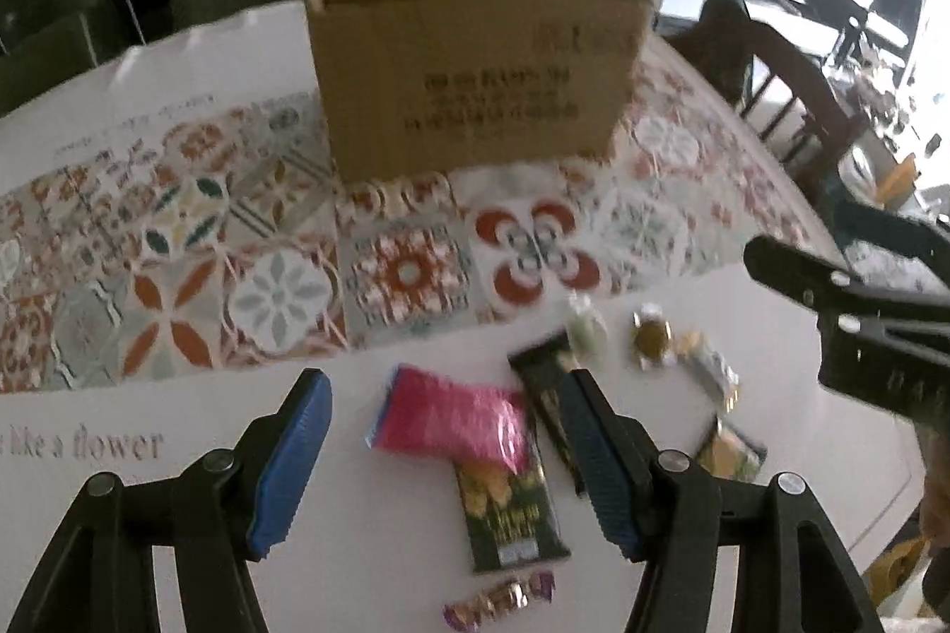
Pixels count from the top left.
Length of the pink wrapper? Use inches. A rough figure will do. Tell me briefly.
About 3 in.
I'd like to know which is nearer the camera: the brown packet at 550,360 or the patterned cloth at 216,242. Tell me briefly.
The brown packet is in front.
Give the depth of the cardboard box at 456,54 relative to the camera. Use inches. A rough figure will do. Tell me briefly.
It's roughly 10 in from the lens.
